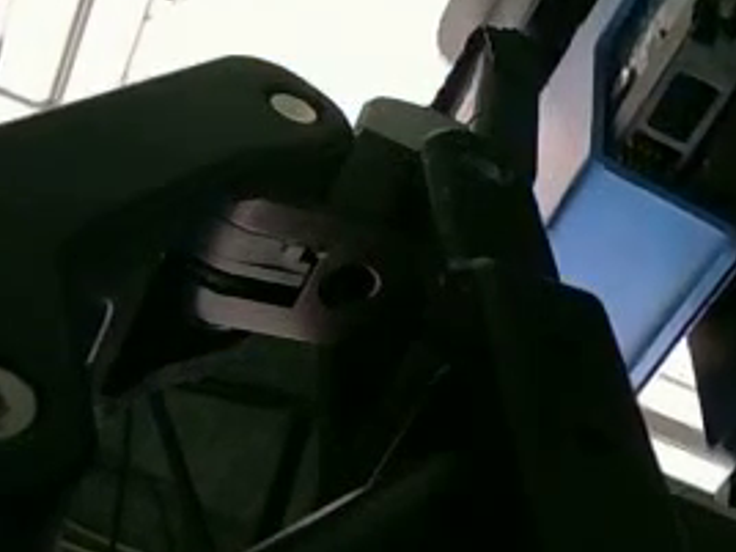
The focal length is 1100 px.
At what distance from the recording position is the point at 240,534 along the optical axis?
4.551 feet

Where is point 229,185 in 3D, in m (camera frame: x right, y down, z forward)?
(-0.012, -0.008, 0.098)

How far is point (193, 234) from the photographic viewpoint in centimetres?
10.4

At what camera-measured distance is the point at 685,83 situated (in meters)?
0.12

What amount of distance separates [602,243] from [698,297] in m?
0.01

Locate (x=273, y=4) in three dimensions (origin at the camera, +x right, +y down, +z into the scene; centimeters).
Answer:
(-2.4, -7.1, 29.0)

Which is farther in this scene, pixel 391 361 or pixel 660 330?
pixel 660 330

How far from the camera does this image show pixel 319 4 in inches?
11.33

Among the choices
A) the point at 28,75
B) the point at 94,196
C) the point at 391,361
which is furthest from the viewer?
the point at 28,75

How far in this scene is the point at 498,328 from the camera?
0.09m

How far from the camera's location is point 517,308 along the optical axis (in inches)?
3.51

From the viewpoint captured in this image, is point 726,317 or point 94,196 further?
point 726,317

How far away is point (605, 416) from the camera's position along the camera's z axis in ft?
0.27

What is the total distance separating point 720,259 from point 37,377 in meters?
0.09

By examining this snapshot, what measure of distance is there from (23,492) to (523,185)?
0.209 feet

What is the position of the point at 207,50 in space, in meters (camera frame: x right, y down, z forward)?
(-0.042, -0.061, 0.302)

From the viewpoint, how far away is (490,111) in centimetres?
13.0

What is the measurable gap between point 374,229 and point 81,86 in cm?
22.6

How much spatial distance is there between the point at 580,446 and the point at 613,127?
61 millimetres

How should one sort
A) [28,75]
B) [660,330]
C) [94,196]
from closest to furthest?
[94,196] < [660,330] < [28,75]

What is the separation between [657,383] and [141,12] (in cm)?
18.6

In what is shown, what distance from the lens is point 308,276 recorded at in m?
0.11

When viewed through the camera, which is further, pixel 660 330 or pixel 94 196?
pixel 660 330
